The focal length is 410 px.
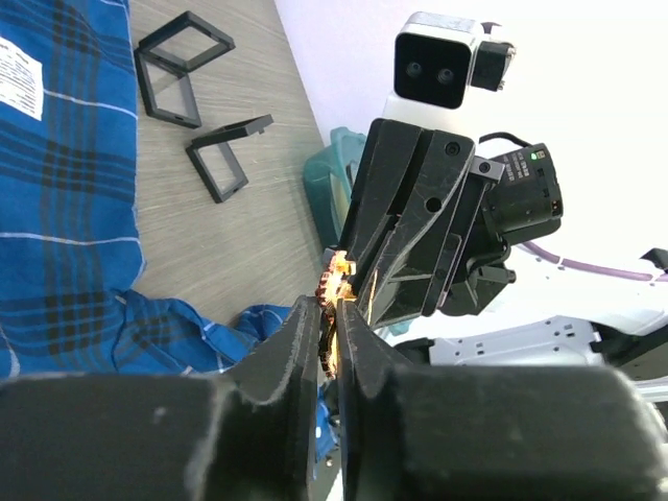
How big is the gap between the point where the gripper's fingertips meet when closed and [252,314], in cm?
31.1

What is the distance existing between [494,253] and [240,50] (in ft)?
1.635

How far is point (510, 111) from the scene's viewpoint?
72.8 centimetres

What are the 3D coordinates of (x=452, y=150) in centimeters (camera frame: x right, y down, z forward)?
(6.1, -5.3, 21.4)

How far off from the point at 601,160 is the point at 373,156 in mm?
663

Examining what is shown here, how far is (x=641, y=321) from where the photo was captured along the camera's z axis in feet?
1.276

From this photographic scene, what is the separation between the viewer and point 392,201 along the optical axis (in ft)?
0.698

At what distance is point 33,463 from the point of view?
29 millimetres

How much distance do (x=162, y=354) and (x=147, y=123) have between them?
0.226 meters

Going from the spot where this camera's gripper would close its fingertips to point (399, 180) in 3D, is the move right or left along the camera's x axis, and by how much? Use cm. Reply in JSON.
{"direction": "right", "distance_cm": 3.6}

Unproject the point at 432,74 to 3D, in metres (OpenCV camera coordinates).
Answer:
(0.054, -0.099, 0.226)

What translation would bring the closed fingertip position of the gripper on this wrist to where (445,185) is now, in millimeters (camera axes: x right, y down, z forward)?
(59, -52, 57)

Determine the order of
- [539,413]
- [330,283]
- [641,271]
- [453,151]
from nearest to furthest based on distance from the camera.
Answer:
[539,413] → [330,283] → [453,151] → [641,271]

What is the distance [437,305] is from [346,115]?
2.192 feet

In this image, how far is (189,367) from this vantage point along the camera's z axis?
341 mm

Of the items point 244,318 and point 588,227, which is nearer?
point 244,318

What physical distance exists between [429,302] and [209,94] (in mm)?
415

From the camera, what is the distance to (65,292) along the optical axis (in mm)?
269

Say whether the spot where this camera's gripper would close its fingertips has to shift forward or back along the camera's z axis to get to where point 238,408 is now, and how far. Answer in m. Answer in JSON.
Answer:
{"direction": "back", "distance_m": 0.114}

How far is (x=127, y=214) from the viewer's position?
329 mm

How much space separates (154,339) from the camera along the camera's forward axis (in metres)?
0.335

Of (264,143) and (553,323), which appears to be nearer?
(553,323)

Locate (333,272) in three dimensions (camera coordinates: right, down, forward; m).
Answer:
(-0.001, 0.008, 0.155)

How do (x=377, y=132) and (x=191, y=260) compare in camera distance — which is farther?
(x=191, y=260)

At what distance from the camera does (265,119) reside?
457mm

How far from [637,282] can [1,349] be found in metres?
0.485

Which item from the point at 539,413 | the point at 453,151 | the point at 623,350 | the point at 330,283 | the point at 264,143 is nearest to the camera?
the point at 539,413
